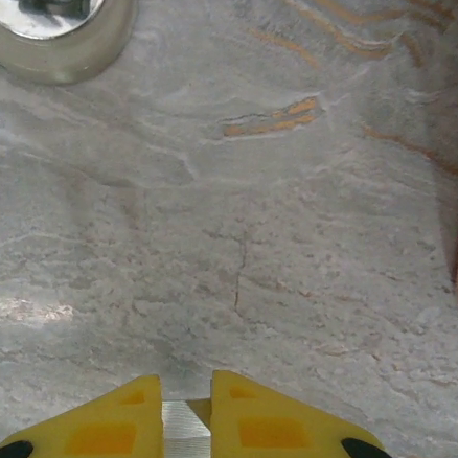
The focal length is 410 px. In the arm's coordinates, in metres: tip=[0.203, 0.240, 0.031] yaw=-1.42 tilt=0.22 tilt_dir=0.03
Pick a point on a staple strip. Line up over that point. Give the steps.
Staple strip: at (184, 430)
Going straight down, the gripper lands at: (184, 355)
Gap right in the picture ≈ 0.000 m
Gap up in the picture ≈ -0.013 m
Picture right, in the arm's axes = (cos(yaw), sin(yaw)) = (cos(-1.42), sin(-1.42)) = (0.150, -0.989)
Picture up, in the arm's axes = (-sin(yaw), cos(yaw)) = (0.989, 0.150)
Move = gap right * picture right + gap up * picture up = 0.000 * (0.150, -0.989) + (-0.013) * (0.989, 0.150) = (-0.013, -0.002) m
Target = tip + move = (0.203, 0.240) + (-0.013, -0.002) = (0.190, 0.238) m
Length of the move = sqrt((-0.013)^2 + (-0.002)^2) = 0.013 m
Already lined up (within 0.02 m)? 0.013 < 0.02, so yes
